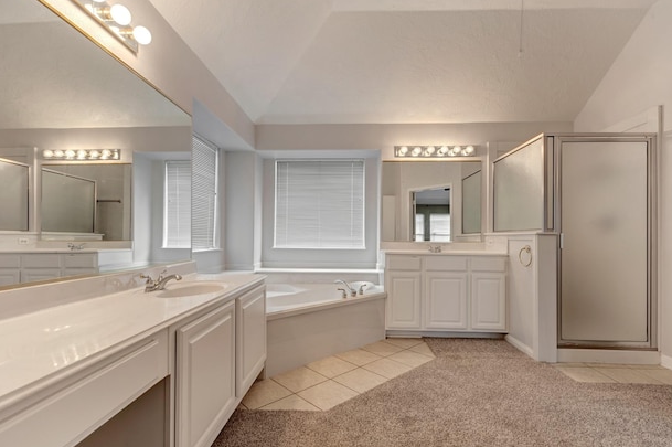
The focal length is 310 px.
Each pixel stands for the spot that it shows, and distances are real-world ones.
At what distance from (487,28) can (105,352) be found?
3.61 metres

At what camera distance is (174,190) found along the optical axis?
2178 mm

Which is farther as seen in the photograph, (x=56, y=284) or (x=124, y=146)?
(x=124, y=146)

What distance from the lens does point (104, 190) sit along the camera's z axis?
155 cm

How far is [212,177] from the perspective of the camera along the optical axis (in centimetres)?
371

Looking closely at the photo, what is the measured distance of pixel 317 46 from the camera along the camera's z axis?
3.06 metres

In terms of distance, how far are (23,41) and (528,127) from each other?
14.1 ft

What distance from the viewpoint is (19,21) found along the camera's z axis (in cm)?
111

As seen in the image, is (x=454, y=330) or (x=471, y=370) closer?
(x=471, y=370)

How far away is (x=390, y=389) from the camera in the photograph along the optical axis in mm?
2174

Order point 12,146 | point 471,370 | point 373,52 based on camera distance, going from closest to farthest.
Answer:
point 12,146, point 471,370, point 373,52

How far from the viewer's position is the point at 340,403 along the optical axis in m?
1.98

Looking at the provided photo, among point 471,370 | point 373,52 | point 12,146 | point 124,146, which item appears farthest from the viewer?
point 373,52

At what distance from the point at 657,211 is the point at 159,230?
3.89 m

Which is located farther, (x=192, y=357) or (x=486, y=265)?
(x=486, y=265)

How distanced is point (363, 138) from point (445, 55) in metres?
1.20

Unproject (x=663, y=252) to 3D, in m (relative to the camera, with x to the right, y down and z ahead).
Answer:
(2.72, 0.24, 2.64)

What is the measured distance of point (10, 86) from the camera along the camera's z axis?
1099mm

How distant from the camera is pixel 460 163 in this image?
3.79 meters

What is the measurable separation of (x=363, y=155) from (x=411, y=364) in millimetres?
2544

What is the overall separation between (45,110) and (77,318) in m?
0.85

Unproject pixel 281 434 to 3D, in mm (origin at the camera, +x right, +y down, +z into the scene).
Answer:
(-294, 1141, 1678)

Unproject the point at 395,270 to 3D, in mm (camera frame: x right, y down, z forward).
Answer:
(616, 492, 3242)
